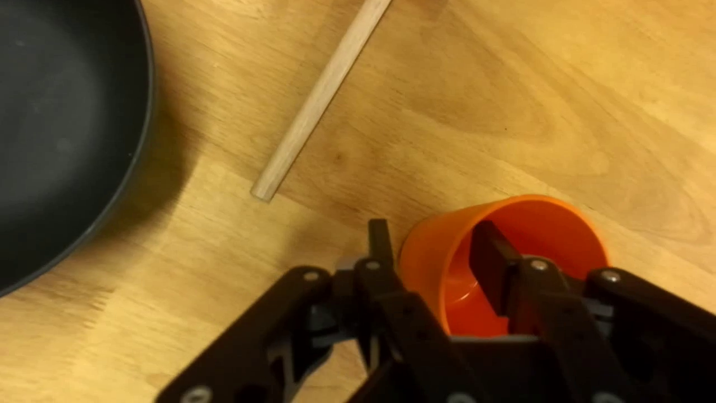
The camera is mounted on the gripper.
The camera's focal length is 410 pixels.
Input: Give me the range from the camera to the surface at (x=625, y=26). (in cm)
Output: 27.2 cm
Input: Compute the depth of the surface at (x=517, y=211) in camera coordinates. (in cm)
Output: 18.6 cm
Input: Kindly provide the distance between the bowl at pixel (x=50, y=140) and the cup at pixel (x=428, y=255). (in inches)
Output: 7.6 in
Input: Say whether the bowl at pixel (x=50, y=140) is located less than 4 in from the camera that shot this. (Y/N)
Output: N
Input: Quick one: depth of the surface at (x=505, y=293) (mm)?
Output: 137 mm
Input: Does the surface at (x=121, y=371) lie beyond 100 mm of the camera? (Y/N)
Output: Y
